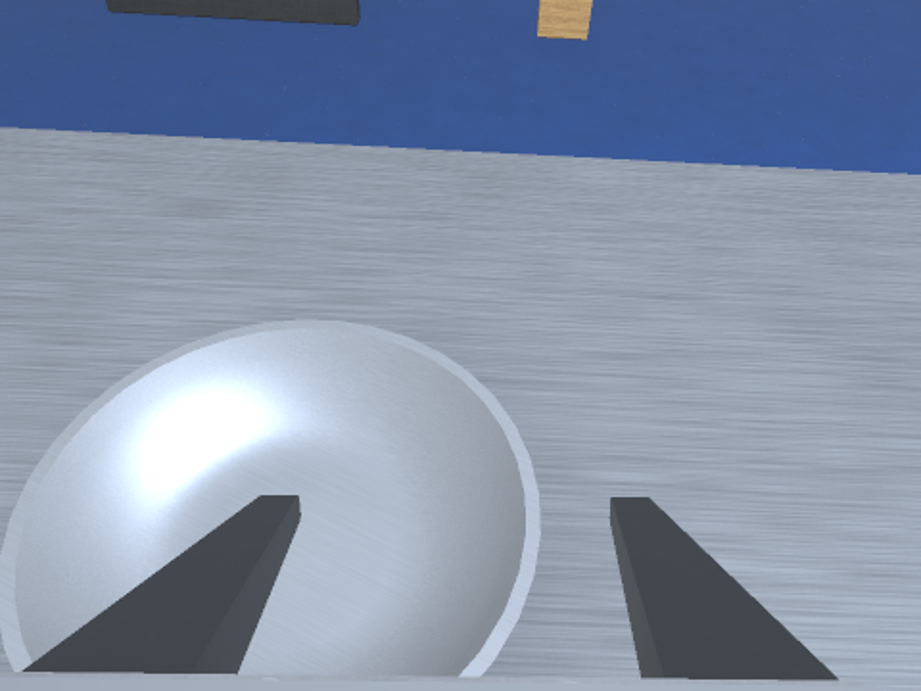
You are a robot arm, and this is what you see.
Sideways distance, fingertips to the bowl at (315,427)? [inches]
left: 1.5 in

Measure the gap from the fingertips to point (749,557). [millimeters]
approx. 78 mm

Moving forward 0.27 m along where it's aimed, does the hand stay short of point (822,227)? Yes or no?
no

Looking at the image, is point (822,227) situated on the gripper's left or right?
right

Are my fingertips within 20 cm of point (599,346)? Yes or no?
yes

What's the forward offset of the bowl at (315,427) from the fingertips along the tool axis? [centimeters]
approx. 4.6 cm

